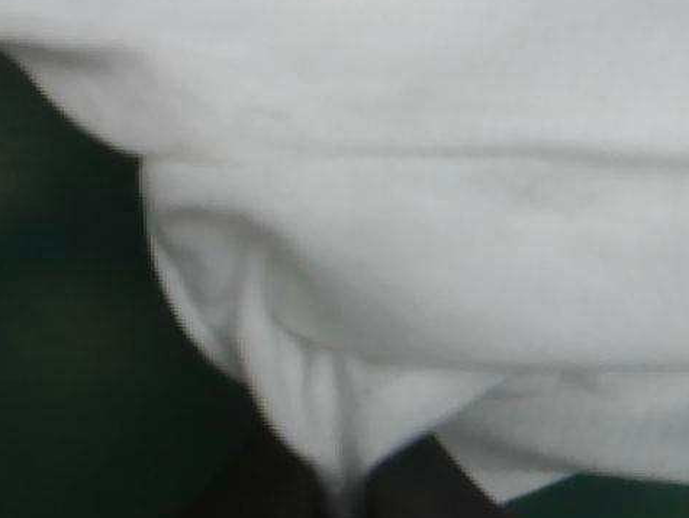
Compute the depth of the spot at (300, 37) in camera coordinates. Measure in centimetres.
8.7 cm
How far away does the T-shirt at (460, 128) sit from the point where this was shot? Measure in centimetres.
8.6 cm
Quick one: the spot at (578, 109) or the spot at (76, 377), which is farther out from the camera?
the spot at (76, 377)
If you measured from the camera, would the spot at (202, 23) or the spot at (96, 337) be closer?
the spot at (202, 23)
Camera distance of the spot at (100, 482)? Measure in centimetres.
12.0 cm
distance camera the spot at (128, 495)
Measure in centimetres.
12.2 cm
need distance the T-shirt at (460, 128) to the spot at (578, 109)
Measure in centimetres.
1.5 cm
